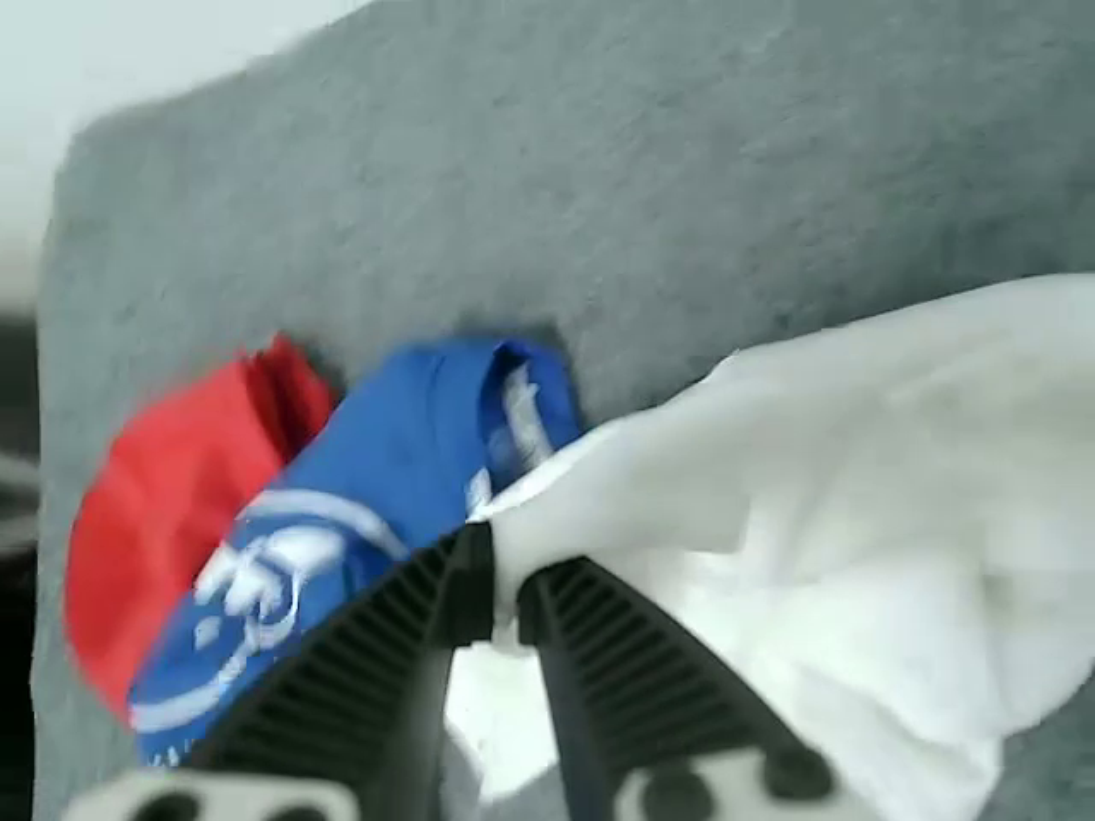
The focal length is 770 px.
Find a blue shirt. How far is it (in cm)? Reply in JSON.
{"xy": [396, 496], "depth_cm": 30.5}
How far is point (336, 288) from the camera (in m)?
0.384
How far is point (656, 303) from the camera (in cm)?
31.0
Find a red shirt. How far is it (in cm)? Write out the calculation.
Location: (165, 496)
Opposite edges: (74, 650), (283, 335)
Span in pixels = sqrt((283 - 74)**2 + (650 - 335)**2) = 378 px
Physical span ~ 17.0 cm
Depth = focal length * physical span / span in pixels = 770 * 17.0 / 378 = 34.6 cm
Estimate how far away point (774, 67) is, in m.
0.308
